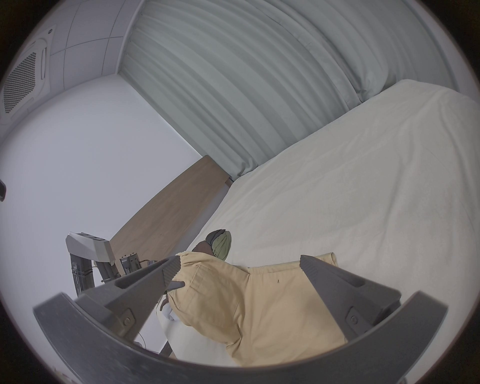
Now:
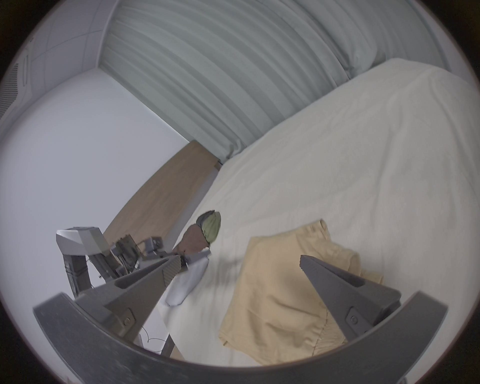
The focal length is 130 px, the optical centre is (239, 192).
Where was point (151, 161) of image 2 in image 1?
[164, 173]
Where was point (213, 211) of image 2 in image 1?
[224, 231]
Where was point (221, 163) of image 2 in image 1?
[232, 180]
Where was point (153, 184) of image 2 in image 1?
[164, 196]
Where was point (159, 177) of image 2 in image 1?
[170, 190]
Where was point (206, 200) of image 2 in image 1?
[215, 217]
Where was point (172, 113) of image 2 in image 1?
[187, 128]
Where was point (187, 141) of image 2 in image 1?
[200, 156]
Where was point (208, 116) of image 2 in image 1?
[223, 133]
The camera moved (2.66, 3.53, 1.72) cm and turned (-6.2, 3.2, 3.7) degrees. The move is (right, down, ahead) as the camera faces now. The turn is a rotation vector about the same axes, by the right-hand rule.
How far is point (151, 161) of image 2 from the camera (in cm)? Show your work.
Same point in image 1: (164, 173)
Lens distortion: too large to triangulate
Depth ≈ 107.2 cm
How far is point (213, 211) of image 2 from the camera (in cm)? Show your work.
Same point in image 1: (224, 231)
Lens distortion: small
Corrected for the turn = (224, 231) rotated by (6.2, -3.2, -3.7) degrees = (219, 217)
Shift in x = 219 − 213 = 6 px, too small to triangulate
Depth ≈ 67.0 cm
